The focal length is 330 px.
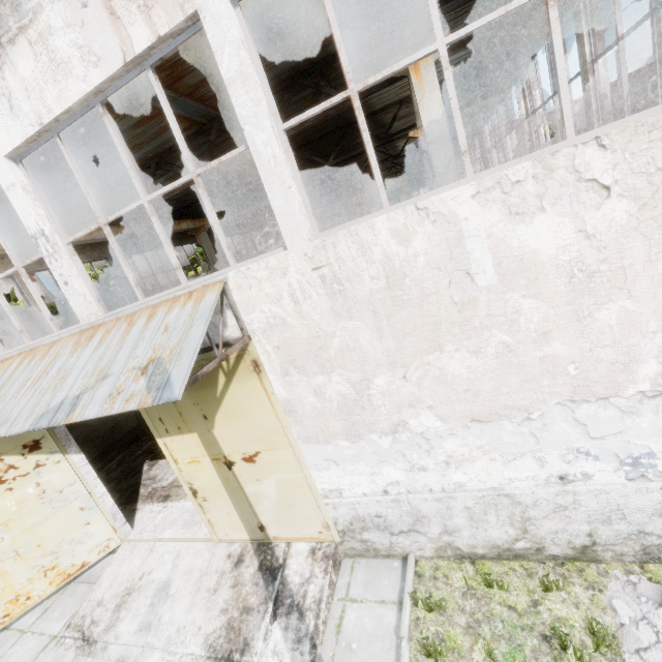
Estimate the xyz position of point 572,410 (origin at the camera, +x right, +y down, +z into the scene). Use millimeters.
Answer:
(2893, 948, 3965)

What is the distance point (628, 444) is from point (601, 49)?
23.4 feet

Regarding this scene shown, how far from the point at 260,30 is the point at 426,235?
723 cm

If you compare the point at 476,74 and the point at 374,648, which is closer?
the point at 374,648

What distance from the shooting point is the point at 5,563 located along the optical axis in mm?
6660

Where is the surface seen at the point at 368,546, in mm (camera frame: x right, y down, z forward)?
(652, 3726, 5719)

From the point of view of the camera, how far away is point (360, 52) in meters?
9.80

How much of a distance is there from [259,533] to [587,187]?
7.26 metres

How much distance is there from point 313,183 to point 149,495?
26667mm

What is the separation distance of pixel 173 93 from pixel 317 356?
8.64 meters

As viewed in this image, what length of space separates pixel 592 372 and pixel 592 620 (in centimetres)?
286

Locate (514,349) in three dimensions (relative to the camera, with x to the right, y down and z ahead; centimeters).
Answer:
(216, 21, 389)

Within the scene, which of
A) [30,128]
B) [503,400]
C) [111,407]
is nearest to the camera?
[111,407]

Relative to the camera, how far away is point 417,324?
4.10 m

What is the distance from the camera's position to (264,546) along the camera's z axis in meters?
6.36

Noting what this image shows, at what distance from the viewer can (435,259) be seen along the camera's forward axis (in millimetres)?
3770

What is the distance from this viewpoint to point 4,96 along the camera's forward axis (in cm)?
450

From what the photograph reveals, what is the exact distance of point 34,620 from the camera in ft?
23.4

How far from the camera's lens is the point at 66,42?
158 inches

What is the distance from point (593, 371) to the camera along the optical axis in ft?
12.3

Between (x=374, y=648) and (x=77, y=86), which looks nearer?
(x=77, y=86)

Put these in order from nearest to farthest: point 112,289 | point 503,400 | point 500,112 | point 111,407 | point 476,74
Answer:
point 111,407, point 503,400, point 500,112, point 476,74, point 112,289

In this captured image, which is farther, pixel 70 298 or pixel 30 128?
pixel 70 298
